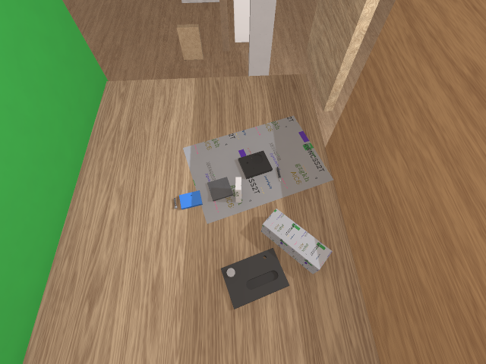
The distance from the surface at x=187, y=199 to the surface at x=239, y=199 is 0.165 m.
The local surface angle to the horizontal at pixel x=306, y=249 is 0°.
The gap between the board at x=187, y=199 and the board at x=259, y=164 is 0.159 m.
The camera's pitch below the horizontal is 62°.
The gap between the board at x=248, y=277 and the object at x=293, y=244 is 0.018 m.
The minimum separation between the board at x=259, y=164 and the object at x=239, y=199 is 0.045 m.
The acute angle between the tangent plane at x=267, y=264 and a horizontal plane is 0°.
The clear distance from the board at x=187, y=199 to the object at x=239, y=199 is 0.106 m.
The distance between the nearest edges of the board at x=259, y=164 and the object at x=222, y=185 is 0.059 m.
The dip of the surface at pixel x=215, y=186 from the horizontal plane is 0°.
